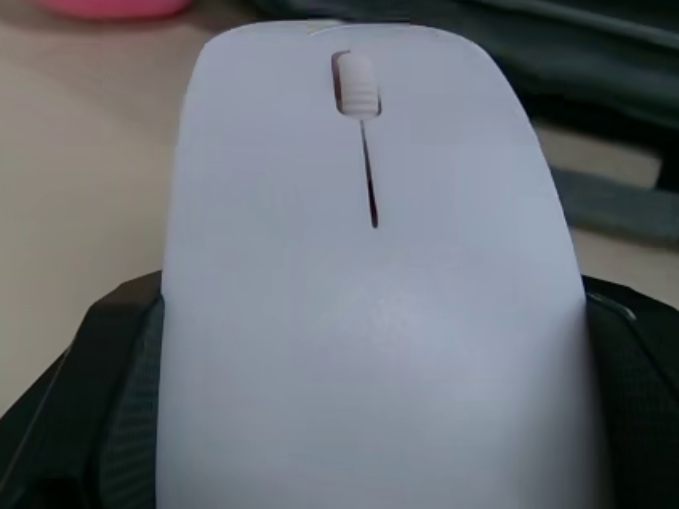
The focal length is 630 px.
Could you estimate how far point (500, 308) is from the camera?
79 millimetres

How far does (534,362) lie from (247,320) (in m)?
0.035

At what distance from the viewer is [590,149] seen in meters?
0.237

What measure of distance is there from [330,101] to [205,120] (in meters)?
0.019

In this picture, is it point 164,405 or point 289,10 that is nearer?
point 164,405

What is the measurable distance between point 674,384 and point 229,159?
6.1 cm

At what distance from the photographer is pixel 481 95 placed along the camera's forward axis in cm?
10.0

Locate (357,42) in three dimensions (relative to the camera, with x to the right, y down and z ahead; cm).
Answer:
(0.3, -3.7, 10.7)

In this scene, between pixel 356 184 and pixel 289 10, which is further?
pixel 289 10

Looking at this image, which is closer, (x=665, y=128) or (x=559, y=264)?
(x=559, y=264)

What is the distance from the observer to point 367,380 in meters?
0.074

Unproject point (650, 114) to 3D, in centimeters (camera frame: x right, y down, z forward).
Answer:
(11.1, -5.0, 22.5)

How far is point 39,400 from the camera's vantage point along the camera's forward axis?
2.55 inches

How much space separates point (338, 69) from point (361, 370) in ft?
0.168

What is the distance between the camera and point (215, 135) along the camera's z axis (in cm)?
9.2

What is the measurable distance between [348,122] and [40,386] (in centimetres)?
5.5

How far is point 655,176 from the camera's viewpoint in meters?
0.227

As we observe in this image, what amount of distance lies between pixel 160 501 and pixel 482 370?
0.130 feet

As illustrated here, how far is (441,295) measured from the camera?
0.259 feet

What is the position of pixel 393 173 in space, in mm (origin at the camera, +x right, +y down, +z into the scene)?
(7, -11, 88)

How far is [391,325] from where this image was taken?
0.077m
